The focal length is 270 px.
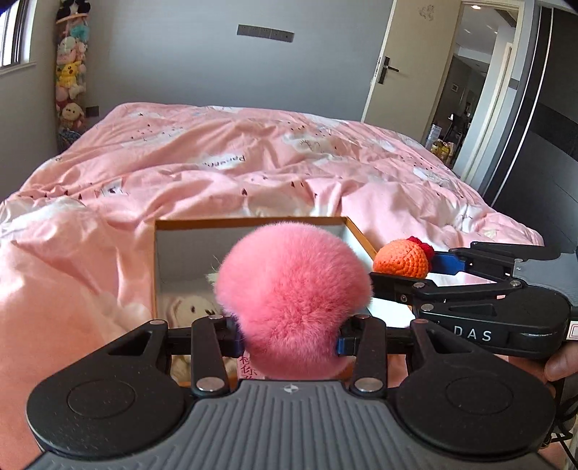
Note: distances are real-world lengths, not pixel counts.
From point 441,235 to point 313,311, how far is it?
0.41 metres

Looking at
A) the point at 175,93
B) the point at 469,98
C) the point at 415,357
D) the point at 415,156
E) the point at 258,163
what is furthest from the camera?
the point at 469,98

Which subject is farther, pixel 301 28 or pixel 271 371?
pixel 301 28

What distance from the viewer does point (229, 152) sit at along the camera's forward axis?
2.444ft

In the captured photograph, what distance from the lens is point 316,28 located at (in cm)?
162.4

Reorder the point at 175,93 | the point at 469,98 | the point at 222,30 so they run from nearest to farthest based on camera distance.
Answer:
the point at 222,30, the point at 175,93, the point at 469,98

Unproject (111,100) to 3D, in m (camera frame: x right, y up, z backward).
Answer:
(-1.402, 1.103, -1.553)

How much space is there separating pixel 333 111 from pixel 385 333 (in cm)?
235.7

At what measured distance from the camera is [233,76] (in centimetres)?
175.3

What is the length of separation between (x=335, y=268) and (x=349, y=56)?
7.645 ft

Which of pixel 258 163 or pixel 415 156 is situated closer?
pixel 258 163

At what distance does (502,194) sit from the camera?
161.2 centimetres

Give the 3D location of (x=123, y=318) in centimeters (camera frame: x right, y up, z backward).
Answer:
(-21.9, -10.0, -29.4)

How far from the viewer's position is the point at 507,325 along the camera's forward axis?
0.294 ft

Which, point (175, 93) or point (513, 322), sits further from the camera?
point (175, 93)

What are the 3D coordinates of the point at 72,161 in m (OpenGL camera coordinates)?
(-0.592, 0.217, -0.532)

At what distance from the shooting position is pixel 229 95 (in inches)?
72.48

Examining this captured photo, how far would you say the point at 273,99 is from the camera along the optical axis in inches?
76.68

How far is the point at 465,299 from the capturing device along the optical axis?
12.4 centimetres

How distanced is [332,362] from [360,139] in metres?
1.28

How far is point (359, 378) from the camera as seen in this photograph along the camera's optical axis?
62 mm

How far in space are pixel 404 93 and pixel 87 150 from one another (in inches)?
95.18

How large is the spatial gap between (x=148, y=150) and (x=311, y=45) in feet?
5.85
